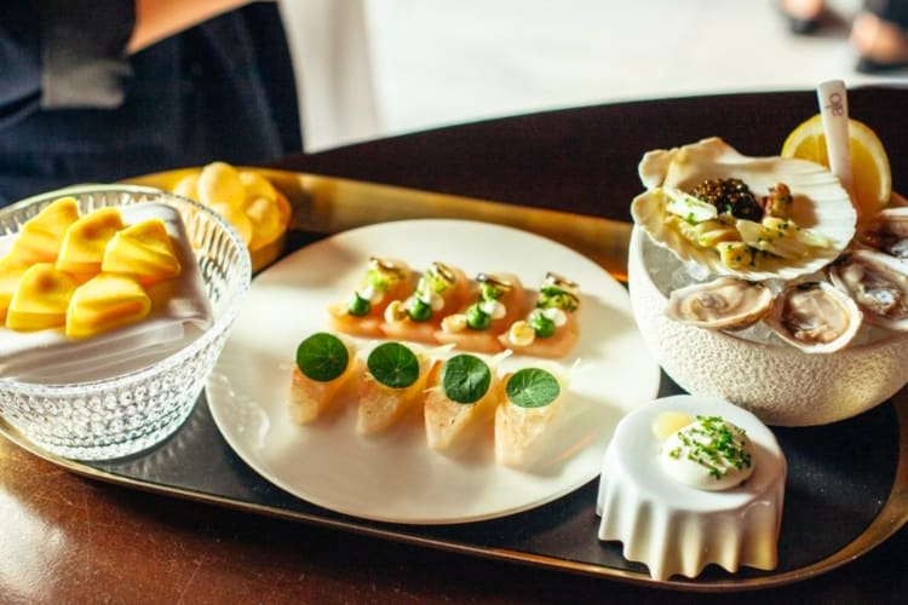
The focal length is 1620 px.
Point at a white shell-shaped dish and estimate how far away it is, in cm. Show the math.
Location: (759, 176)
Edges: (643, 183), (856, 222)
Span in the image = √((856 − 643)² + (222 − 183)²) = 217 px
Real span ≈ 11.8 cm
Depth = focal length × real span ÷ span in the image = 1620 × 11.8 ÷ 217 = 88.1 cm
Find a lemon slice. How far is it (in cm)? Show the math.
Location: (861, 160)
Edges: (798, 126), (891, 190)
Span in the image = √((891 − 798)² + (190 − 126)²) = 113 px
Real span ≈ 6.3 cm
Depth = focal length × real span ÷ span in the image = 1620 × 6.3 ÷ 113 = 90.3 cm
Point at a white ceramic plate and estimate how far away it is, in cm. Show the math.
Location: (403, 449)
Edges: (207, 391), (657, 373)
Span in the image = √((657 − 207)² + (391 − 373)²) = 450 px
Real span ≈ 25.4 cm
Depth = focal length × real span ÷ span in the image = 1620 × 25.4 ÷ 450 = 91.4 cm
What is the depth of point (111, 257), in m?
0.878
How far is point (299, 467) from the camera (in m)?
0.869
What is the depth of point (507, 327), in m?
0.959
